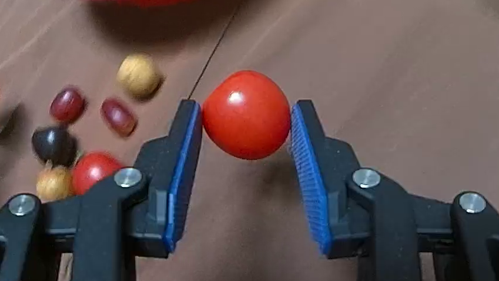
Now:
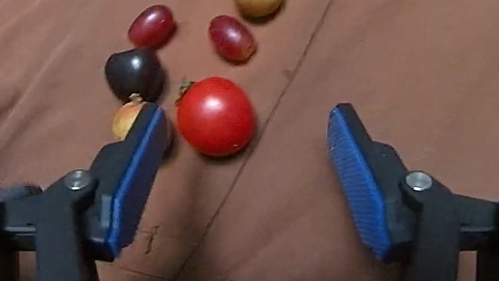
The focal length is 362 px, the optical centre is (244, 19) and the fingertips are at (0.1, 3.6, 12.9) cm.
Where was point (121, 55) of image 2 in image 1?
[39, 131]
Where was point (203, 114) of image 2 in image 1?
[87, 180]
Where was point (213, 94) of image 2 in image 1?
[95, 164]
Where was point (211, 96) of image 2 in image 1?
[94, 166]
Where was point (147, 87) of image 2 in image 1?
[60, 155]
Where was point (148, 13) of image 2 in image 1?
[63, 93]
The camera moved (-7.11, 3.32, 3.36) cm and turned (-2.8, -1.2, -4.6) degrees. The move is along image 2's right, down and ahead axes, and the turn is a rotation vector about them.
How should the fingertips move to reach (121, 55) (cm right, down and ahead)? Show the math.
In image 1: (39, 131)
Lens distortion: too large to triangulate
Depth ≈ 16.8 cm
Right of the camera ≈ -6.0 cm
Down from the camera ≈ 1.7 cm
Offset = (right, down, depth) - fingertips = (-6.0, 1.7, 16.8) - (0.1, 3.6, 12.9) = (-6.1, -1.9, 3.9) cm
Between the fingers? no
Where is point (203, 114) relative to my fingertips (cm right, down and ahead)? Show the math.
In image 1: (87, 180)
Lens distortion: too large to triangulate
Depth ≈ 13.8 cm
Right of the camera = (x - centre x) × depth / focal length = (203 - 244) × 13.8 / 362 = -1.6 cm
Down from the camera = (y - centre y) × depth / focal length = (114 - 19) × 13.8 / 362 = 3.6 cm
Offset = (right, down, depth) - fingertips = (-1.6, 3.6, 13.8) - (0.1, 3.6, 12.9) = (-1.7, 0.0, 0.9) cm
Between the fingers? maybe
